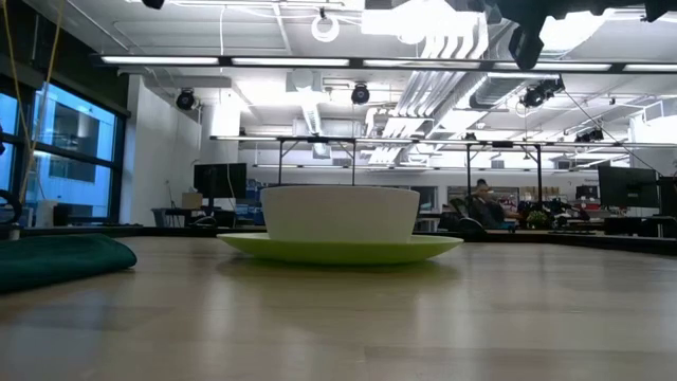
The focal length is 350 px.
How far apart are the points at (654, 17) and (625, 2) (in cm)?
3.9
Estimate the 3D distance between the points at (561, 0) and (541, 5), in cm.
3.3
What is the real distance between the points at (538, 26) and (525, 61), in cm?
4.2
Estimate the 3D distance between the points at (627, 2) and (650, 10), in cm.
3.1
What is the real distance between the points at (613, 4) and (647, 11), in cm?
4.7
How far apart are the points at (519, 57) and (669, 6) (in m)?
0.15
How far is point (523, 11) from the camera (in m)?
0.39
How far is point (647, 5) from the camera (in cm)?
39.9
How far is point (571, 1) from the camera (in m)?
0.38
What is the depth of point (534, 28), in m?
0.43
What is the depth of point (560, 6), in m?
0.39
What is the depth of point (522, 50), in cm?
46.0
